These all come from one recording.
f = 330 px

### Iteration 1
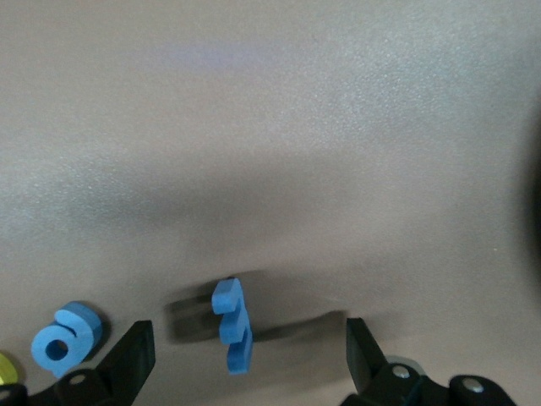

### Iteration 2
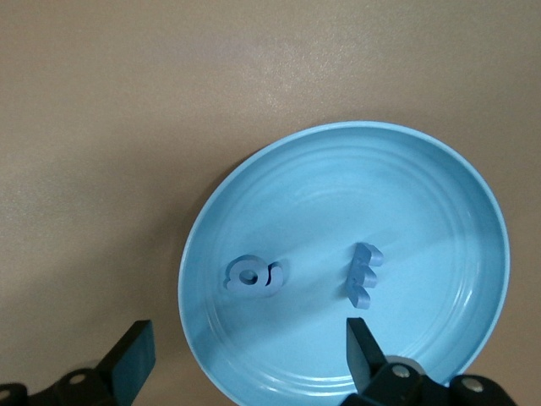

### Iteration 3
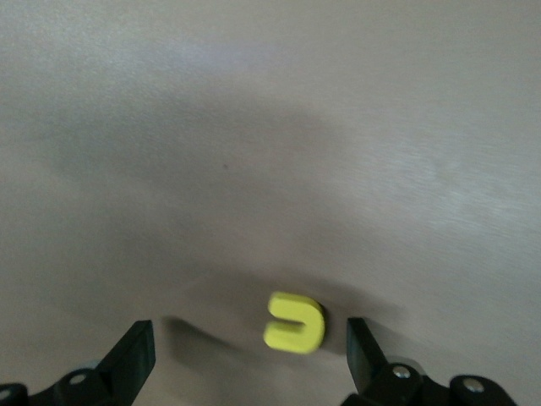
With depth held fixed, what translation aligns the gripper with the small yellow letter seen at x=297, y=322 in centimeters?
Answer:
right 2.2 centimetres, then up 0.9 centimetres
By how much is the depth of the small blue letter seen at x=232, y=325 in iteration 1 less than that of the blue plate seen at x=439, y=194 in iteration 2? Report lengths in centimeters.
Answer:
6.5 centimetres
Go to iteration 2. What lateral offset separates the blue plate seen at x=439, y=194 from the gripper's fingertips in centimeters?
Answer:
right 11.3 centimetres
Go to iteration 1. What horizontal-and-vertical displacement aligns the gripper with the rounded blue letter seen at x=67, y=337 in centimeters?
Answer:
left 8.4 centimetres, then down 0.0 centimetres
